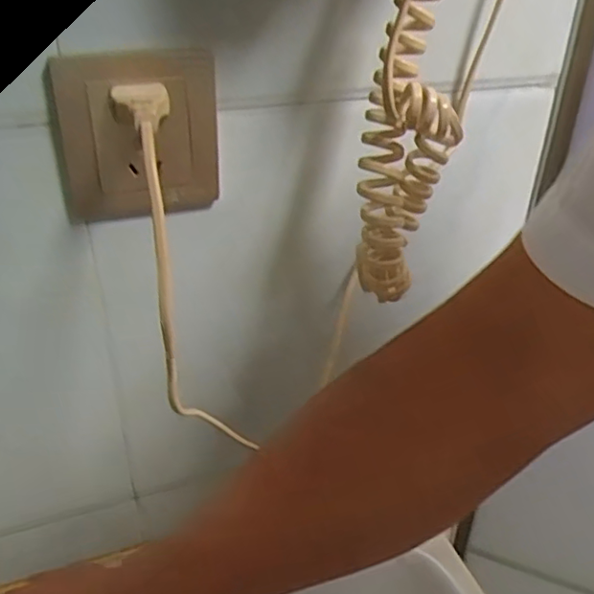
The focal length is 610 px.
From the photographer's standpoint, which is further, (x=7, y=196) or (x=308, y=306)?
(x=308, y=306)

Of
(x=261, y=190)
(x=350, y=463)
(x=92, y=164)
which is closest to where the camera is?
(x=350, y=463)

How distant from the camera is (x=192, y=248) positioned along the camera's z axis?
39.8 centimetres

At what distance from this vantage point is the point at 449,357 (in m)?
0.30

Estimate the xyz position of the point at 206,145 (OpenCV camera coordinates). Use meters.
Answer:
(-0.054, -0.091, 0.365)

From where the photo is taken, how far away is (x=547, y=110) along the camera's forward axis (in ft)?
1.43

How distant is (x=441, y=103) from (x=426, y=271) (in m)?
0.19

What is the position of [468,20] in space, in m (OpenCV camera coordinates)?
(0.108, -0.175, 0.385)

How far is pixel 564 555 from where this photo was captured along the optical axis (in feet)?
2.33

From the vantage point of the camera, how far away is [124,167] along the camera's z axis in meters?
0.35

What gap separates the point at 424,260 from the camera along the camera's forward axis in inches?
19.05

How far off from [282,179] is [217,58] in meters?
0.08

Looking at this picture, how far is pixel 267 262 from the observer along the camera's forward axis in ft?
1.38

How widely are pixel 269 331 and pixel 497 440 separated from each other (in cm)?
19.4

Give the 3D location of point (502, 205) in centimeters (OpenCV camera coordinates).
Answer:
(16.0, -7.1, 47.5)

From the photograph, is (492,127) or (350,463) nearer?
(350,463)

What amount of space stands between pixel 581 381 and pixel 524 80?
0.22 meters

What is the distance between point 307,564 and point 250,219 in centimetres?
20.8

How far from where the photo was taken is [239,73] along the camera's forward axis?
0.35m

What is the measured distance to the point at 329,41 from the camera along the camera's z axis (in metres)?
0.37

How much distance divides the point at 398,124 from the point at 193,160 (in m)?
0.12

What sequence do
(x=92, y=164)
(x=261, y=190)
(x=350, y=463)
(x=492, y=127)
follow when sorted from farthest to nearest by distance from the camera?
1. (x=492, y=127)
2. (x=261, y=190)
3. (x=92, y=164)
4. (x=350, y=463)

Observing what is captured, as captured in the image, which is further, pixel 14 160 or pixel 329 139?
pixel 329 139
